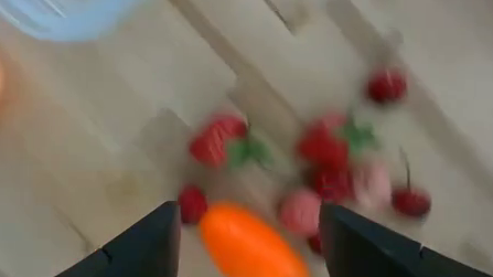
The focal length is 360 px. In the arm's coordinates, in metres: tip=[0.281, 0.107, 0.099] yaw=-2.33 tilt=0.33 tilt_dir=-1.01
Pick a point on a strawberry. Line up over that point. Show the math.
Strawberry: at (216, 147)
Spot straight below the gripper: (228, 179)
Offset right in the image ≈ -0.009 m
Offset up in the image ≈ 0.021 m
Image right, in the arm's axes = (cos(yaw), sin(yaw)) = (cos(-2.33), sin(-2.33)) = (-0.688, -0.725)
Image up, in the arm's axes = (-sin(yaw), cos(yaw)) = (0.725, -0.688)
Move = offset right · image right + offset up · image up = -0.009 · (-0.688, -0.725) + 0.021 · (0.725, -0.688) = (0.021, -0.008) m
Target = tip + move = (0.281, 0.107) + (0.021, -0.008) = (0.302, 0.099) m
Length of the move = √(0.021² + (-0.008)²) = 0.022 m
Lined up before moving (within 0.02 m)? 0.022 ≥ 0.02, so no
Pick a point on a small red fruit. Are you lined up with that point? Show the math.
Small red fruit: at (191, 196)
Spot straight below the gripper: (228, 179)
Offset right in the image ≈ -0.022 m
Offset up in the image ≈ -0.007 m
Image right, in the arm's axes = (cos(yaw), sin(yaw)) = (cos(-2.33), sin(-2.33)) = (-0.688, -0.725)
Image up, in the arm's axes = (-sin(yaw), cos(yaw)) = (0.725, -0.688)
Move = offset right · image right + offset up · image up = -0.022 · (-0.688, -0.725) + (-0.007) · (0.725, -0.688) = (0.010, 0.021) m
Target = tip + move = (0.281, 0.107) + (0.010, 0.021) = (0.291, 0.128) m
Length of the move = √(0.010² + 0.021²) = 0.023 m
Lined up (within 0.02 m)? 0.023 ≥ 0.02, so no
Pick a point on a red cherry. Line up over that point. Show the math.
Red cherry: at (387, 86)
Spot straight below the gripper: (228, 179)
Offset right in the image ≈ 0.093 m
Offset up in the image ≈ 0.056 m
Image right, in the arm's axes = (cos(yaw), sin(yaw)) = (cos(-2.33), sin(-2.33)) = (-0.688, -0.725)
Image up, in the arm's axes = (-sin(yaw), cos(yaw)) = (0.725, -0.688)
Move = offset right · image right + offset up · image up = 0.093 · (-0.688, -0.725) + 0.056 · (0.725, -0.688) = (-0.023, -0.106) m
Target = tip + move = (0.281, 0.107) + (-0.023, -0.106) = (0.258, 0.001) m
Length of the move = √((-0.023)² + (-0.106)²) = 0.108 m
Lined up before moving (within 0.02 m)? 0.108 ≥ 0.02, so no
